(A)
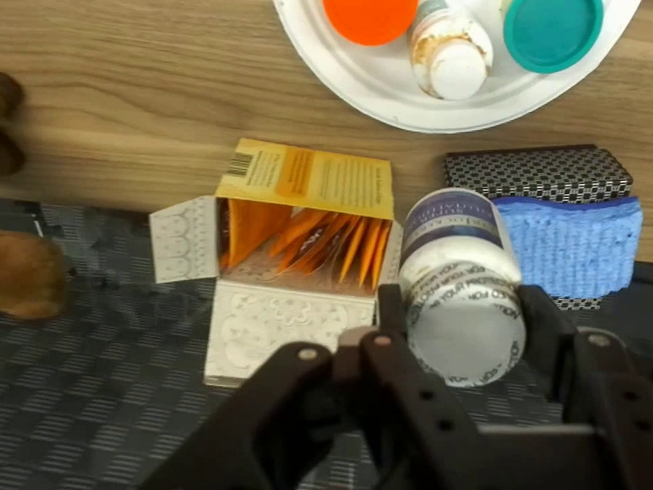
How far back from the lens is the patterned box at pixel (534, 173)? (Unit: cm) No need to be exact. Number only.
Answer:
32
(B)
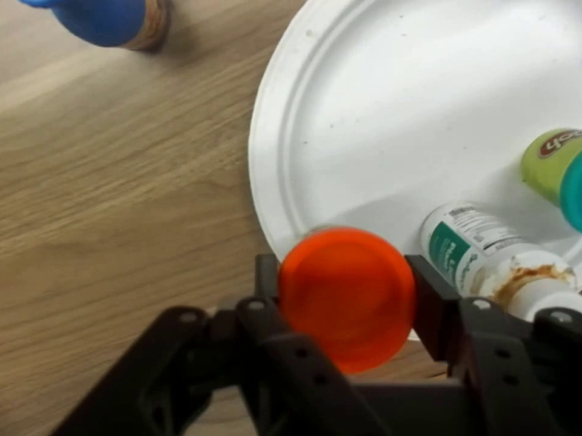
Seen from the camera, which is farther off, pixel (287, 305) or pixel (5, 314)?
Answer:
pixel (5, 314)
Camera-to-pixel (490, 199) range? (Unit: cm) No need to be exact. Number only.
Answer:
26
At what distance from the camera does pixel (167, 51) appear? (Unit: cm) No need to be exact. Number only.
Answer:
23
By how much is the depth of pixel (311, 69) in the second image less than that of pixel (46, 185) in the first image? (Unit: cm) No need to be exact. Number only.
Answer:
19
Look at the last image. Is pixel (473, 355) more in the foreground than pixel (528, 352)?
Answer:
Yes
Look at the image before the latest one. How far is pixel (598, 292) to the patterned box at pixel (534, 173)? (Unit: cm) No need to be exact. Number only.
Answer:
9
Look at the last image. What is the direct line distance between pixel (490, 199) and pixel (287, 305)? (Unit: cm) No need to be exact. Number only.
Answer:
16
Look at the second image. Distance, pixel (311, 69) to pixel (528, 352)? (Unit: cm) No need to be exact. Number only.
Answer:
16
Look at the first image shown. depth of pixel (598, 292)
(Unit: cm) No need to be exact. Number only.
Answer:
32
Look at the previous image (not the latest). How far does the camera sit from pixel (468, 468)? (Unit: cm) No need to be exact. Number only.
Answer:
7
